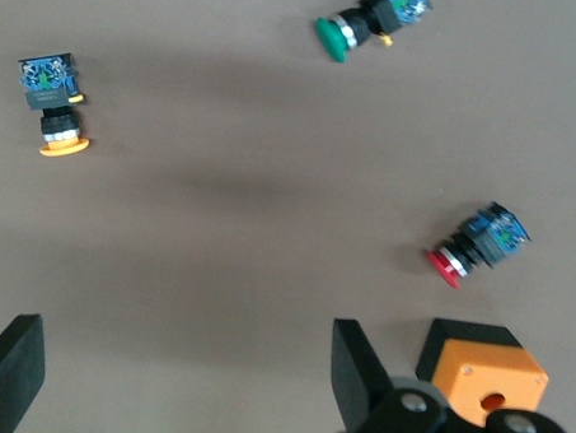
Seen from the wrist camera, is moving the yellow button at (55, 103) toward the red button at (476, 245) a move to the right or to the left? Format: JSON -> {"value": "right"}
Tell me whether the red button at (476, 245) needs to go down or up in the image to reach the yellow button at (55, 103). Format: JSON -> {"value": "up"}
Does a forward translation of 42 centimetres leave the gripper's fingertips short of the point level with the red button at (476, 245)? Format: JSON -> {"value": false}
